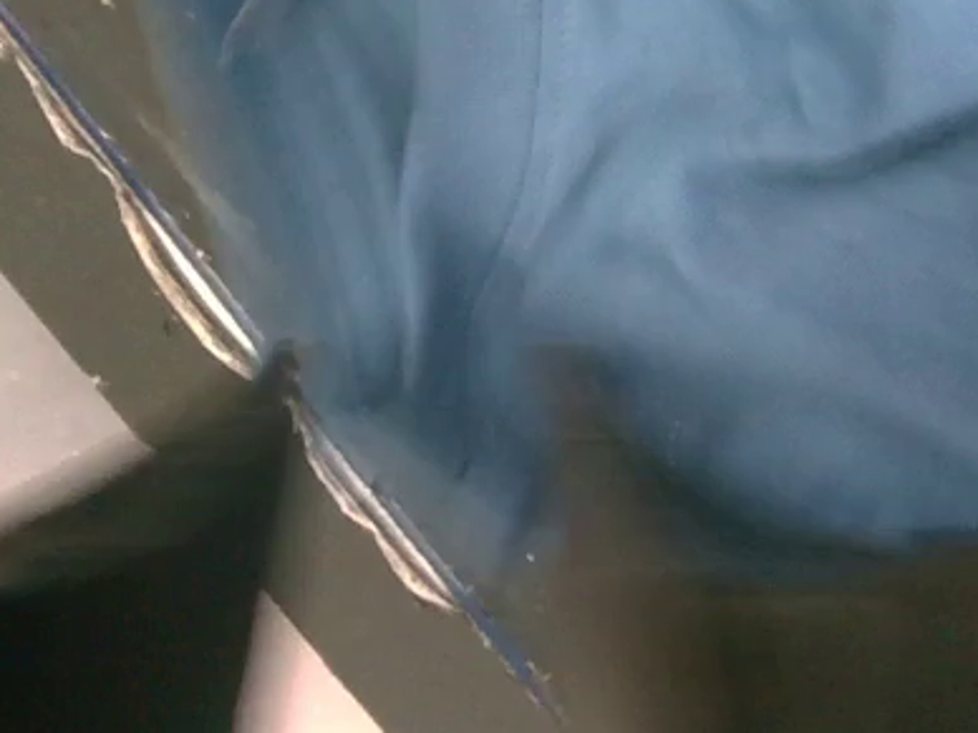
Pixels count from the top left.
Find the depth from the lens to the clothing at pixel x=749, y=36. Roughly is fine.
around 16 cm
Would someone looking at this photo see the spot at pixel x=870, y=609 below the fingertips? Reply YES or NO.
YES
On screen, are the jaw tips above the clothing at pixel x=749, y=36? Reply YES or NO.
NO
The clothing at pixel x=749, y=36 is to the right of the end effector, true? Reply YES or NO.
YES
